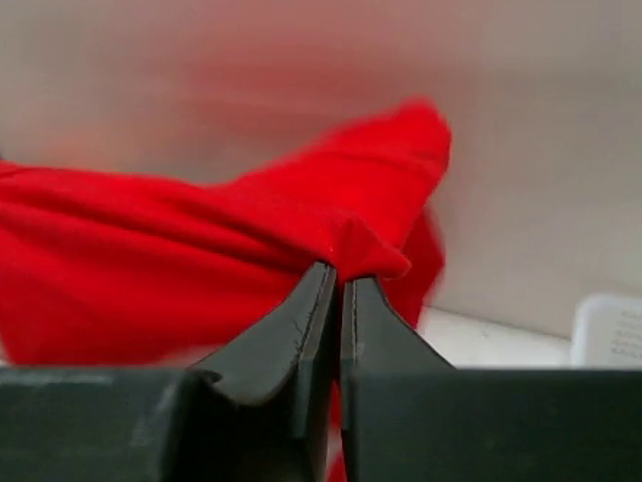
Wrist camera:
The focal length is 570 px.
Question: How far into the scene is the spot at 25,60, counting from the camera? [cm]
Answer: ~74.8 cm

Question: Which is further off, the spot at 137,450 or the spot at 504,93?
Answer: the spot at 504,93

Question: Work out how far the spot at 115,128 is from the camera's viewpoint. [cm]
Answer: ~77.4 cm

